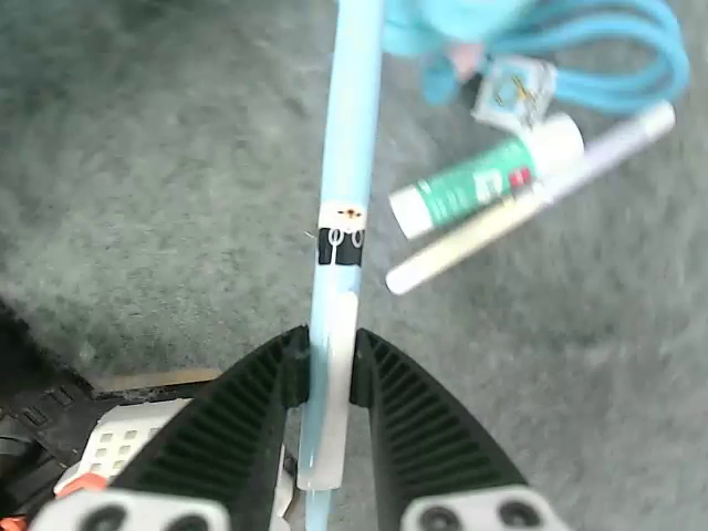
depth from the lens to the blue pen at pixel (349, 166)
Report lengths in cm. 12.1
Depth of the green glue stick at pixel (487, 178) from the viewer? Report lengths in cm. 21.3
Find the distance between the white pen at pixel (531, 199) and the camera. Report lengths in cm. 23.2
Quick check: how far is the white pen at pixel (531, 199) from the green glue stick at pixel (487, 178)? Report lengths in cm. 3.2
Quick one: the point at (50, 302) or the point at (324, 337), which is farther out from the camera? point at (50, 302)
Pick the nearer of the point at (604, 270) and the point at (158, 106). point at (158, 106)
